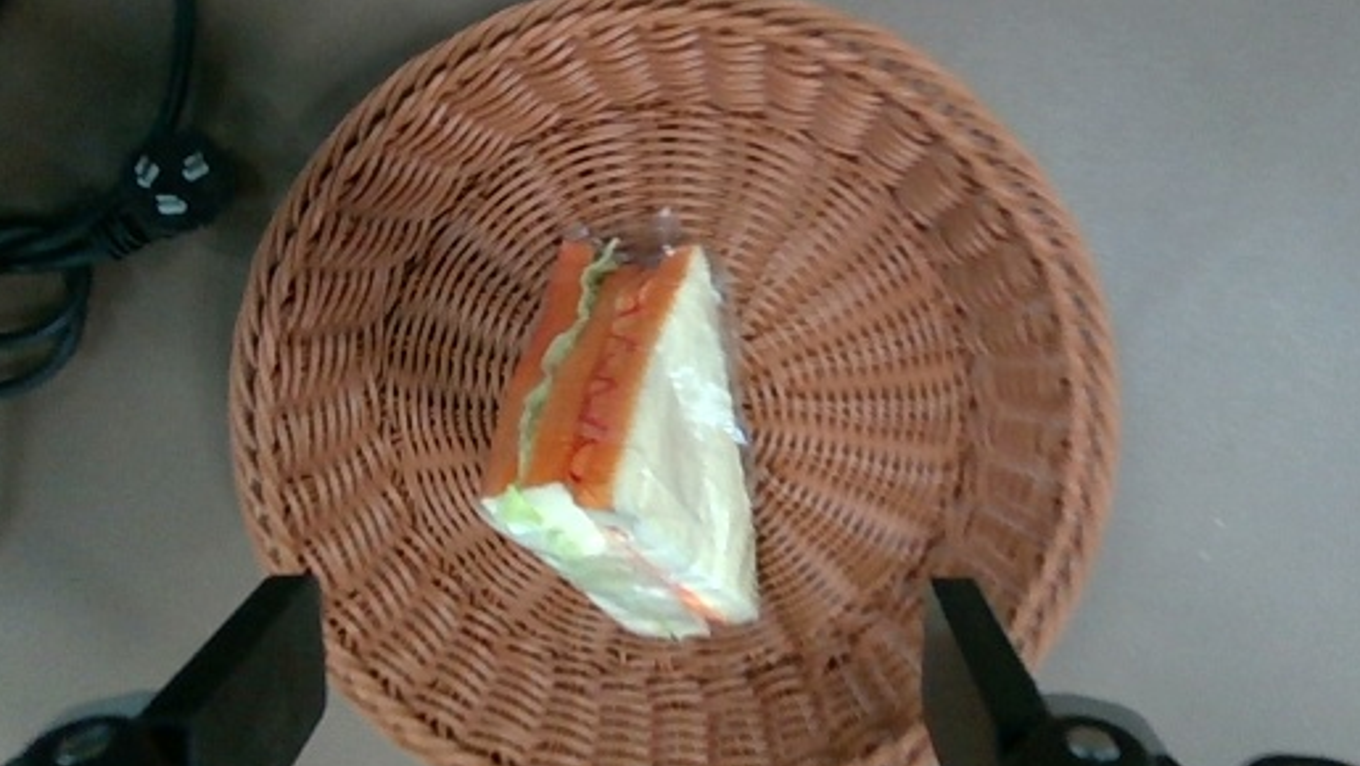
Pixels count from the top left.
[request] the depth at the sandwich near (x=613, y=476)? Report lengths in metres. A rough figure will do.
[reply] 0.26 metres.
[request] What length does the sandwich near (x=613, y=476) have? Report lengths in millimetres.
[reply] 130 millimetres.
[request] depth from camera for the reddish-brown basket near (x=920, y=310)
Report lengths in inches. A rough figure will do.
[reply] 15 inches.
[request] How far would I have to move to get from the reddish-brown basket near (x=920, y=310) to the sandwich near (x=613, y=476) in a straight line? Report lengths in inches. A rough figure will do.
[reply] 6 inches.
